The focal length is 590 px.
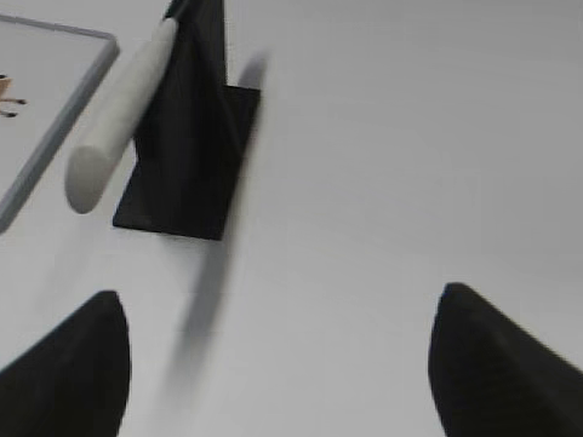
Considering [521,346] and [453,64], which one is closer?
[521,346]

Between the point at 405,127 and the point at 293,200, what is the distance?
12.5cm

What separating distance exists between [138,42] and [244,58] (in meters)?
0.099

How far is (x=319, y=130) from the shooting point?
1.628 feet

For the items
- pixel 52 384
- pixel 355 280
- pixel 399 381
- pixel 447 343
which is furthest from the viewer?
pixel 355 280

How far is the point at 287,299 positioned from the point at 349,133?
0.545 feet

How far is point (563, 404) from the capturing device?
78 millimetres

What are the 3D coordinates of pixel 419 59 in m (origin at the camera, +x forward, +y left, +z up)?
(0.558, -0.120, 0.149)

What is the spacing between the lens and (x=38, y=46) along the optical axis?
20.92 inches

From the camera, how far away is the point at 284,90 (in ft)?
1.716

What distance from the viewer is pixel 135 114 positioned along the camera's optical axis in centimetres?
29.4

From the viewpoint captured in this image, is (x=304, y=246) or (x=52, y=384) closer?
(x=52, y=384)

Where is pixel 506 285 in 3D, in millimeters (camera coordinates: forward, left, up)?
(417, -149, -46)

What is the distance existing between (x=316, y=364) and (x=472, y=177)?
20.5 cm

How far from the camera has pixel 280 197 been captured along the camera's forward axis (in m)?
0.452

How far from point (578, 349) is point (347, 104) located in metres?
0.262

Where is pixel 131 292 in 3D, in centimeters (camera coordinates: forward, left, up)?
(39.7, 10.7, -4.9)

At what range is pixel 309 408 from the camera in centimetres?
35.8

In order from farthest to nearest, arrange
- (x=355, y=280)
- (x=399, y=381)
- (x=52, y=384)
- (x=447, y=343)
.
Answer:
(x=355, y=280)
(x=399, y=381)
(x=447, y=343)
(x=52, y=384)

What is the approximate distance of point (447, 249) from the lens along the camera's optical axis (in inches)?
16.98

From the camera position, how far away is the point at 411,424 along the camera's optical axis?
0.356m

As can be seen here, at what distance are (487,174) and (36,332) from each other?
1.145 ft

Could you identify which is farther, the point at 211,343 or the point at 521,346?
the point at 211,343
